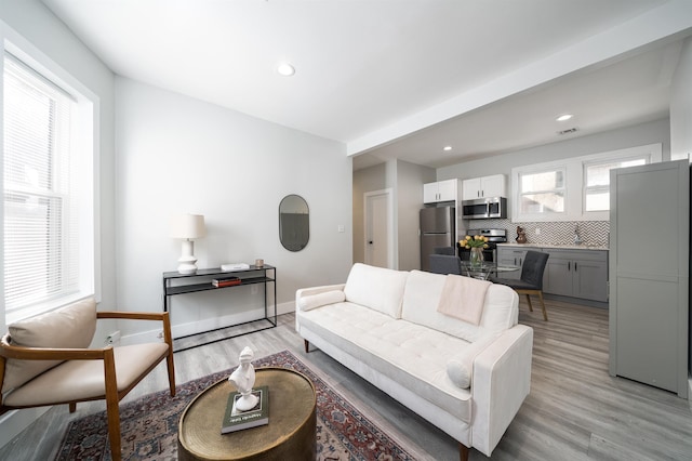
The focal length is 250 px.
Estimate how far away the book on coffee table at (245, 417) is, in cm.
105.2
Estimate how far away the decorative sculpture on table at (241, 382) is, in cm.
111.0
